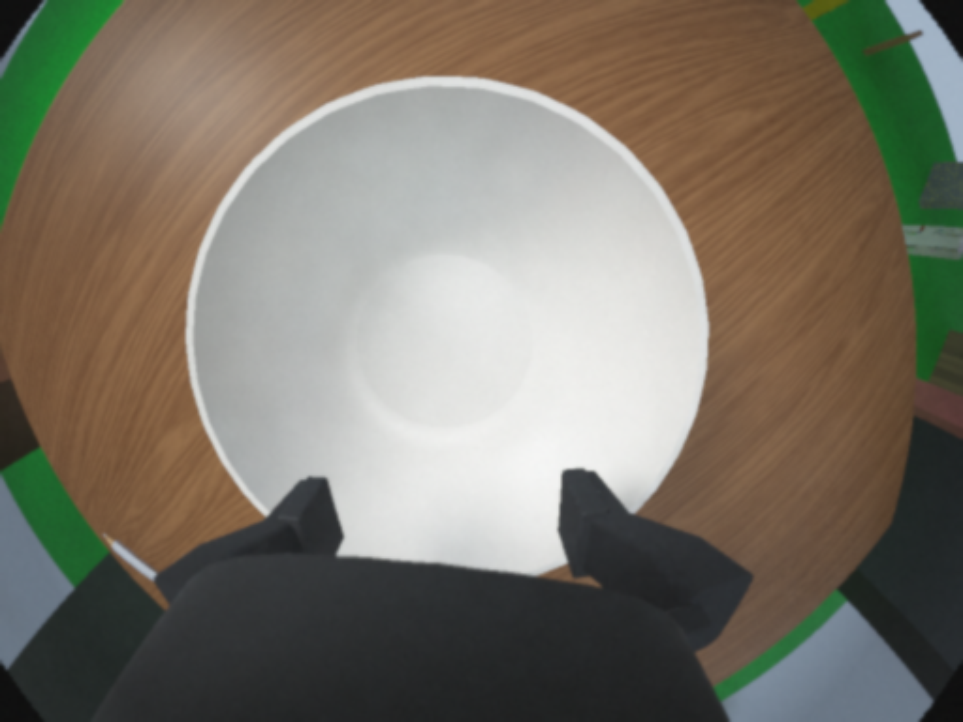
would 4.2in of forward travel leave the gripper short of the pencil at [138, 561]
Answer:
no
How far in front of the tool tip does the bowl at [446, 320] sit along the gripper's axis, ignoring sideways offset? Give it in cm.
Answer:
About 5.2cm along the axis.
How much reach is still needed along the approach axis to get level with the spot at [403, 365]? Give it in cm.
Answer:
5.2cm from the fingertips.
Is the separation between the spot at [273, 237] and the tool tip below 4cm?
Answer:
no
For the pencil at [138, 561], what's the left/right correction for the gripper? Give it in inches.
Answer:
Around 10.9in left.
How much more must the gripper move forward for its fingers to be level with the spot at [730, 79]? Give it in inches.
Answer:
Approx. 2.2in.
